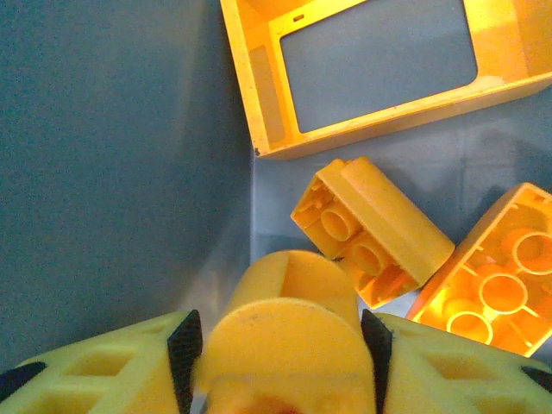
find the forward offset of the yellow bricks at (373, 228) from the fingertips along the gripper's axis
(A) 1.1 cm
(B) 2.3 cm
B
find the forward offset of the grey bin at (103, 172) from the fingertips along the gripper's axis
(A) 12.6 cm
(B) 6.1 cm
(C) 2.9 cm
(D) 1.4 cm
D
Find the left/right offset of the yellow round brick at (293, 285) relative to the tips of the gripper. Use centimetres.
0.3 cm right.
What's the distance from my viewpoint to the yellow round brick at (293, 285)?
(A) 13.4 cm
(B) 8.8 cm
(C) 20.3 cm
(D) 5.8 cm
B
Left of the end effector or right of it, where's the yellow bricks at (373, 228)?
(A) left
(B) right
B
Please state the horizontal and vertical adjustment that aligns the gripper's axis with the grey bin at (103, 172).
(A) 4.7 cm left, 4.1 cm down
(B) 4.7 cm right, 4.1 cm down
(C) 4.7 cm right, 4.1 cm up
(D) 4.7 cm left, 4.1 cm up
D
